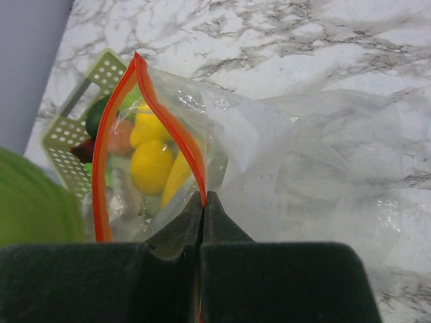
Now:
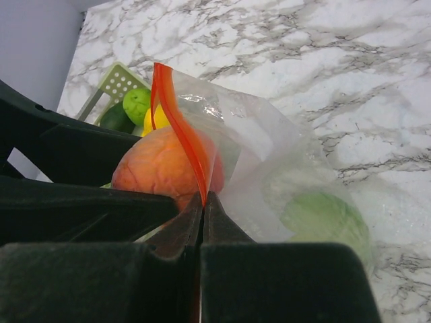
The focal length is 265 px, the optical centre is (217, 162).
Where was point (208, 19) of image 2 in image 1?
[210, 4]
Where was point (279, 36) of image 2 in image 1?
[290, 27]
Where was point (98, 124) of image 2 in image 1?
[85, 117]
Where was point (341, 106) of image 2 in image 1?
[357, 111]
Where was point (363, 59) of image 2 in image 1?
[384, 59]
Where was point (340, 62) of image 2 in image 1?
[358, 61]
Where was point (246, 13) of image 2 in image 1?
[254, 0]
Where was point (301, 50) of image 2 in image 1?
[314, 45]
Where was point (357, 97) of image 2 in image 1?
[376, 102]
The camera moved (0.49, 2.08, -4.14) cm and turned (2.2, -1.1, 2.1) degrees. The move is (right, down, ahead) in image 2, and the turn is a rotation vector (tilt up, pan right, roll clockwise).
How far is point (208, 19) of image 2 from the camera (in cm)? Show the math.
In image 1: (210, 4)
Lens distortion: small
With the camera's turn undone = (210, 4) rotated by (-2.2, 1.1, -2.1) degrees = (210, 18)
Parallax in x = 210 − 208 = 2 px, too small to triangulate
Depth ≈ 52.2 cm
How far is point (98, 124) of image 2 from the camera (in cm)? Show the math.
In image 1: (85, 117)
Lens distortion: small
With the camera's turn undone = (85, 117) rotated by (-2.2, 1.1, -2.1) degrees = (91, 132)
Parallax in y = 132 − 124 = 8 px, too small to triangulate
Depth ≈ 53.0 cm
